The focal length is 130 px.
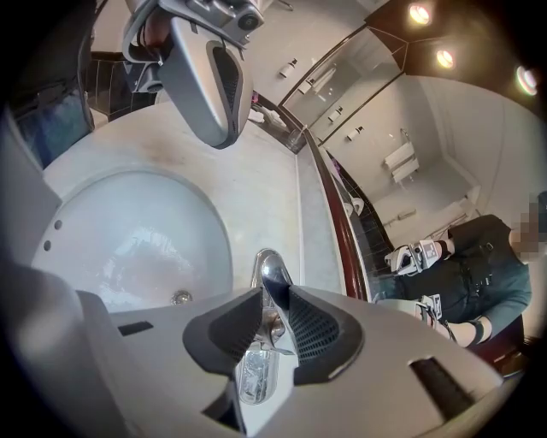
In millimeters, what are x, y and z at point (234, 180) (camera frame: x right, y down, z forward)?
(-99, -102, 304)

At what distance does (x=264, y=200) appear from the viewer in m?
0.332

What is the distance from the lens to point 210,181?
256mm

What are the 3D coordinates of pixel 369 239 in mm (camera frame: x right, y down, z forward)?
(1232, 229, 1451)

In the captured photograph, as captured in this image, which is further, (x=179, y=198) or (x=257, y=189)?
(x=257, y=189)

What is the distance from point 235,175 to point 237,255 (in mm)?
203

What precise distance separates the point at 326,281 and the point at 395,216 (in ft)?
5.488

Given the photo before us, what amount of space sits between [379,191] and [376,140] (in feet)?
2.195

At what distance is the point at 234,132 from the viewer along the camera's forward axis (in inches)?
3.18

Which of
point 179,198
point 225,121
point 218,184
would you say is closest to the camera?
point 225,121

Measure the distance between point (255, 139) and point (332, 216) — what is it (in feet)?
1.522

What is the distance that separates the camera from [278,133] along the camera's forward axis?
0.724m

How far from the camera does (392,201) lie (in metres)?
1.274

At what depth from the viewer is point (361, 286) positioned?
0.559 ft

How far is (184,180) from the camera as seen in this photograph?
0.219m

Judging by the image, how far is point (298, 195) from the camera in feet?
1.490

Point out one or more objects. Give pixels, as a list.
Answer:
- faucet lever [273,278]

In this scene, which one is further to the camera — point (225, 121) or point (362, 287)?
point (362, 287)
